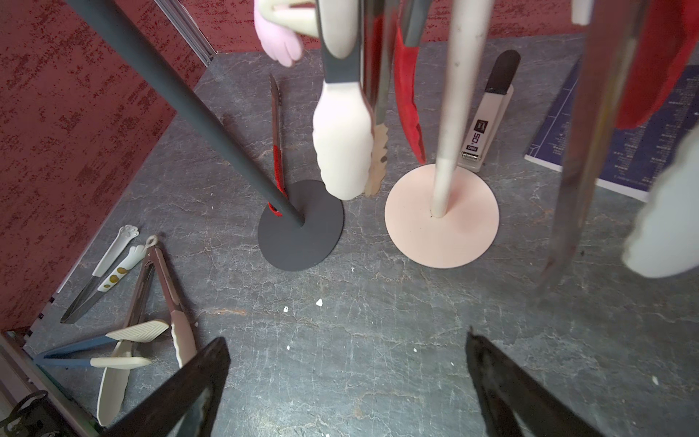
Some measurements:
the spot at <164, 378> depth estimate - 340 millimetres
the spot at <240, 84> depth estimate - 576 millimetres
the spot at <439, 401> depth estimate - 252 millimetres
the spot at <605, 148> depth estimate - 77 millimetres
